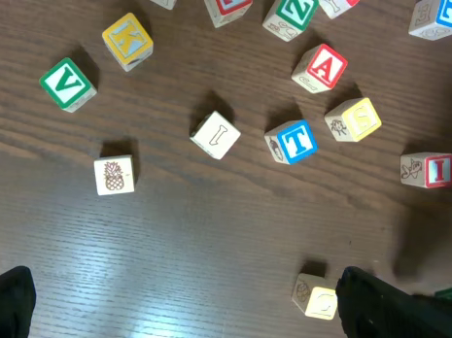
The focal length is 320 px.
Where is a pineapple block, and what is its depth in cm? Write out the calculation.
Position in the image: (114, 175)
Edges: (112, 156), (116, 194)
Apparent size = √((116 - 112)² + (194 - 156)²) = 38 px
True size ≈ 3.1 cm
Depth = focal length × true size / apparent size = 320 × 3.1 / 38 = 26.1 cm
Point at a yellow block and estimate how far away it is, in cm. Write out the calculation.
Position in the image: (317, 297)
Edges: (311, 316), (318, 277)
Apparent size = √((318 - 311)² + (316 - 277)²) = 40 px
True size ≈ 3.8 cm
Depth = focal length × true size / apparent size = 320 × 3.8 / 40 = 30.4 cm
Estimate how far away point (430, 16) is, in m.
0.28
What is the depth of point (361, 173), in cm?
32.0
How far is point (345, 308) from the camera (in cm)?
8.9
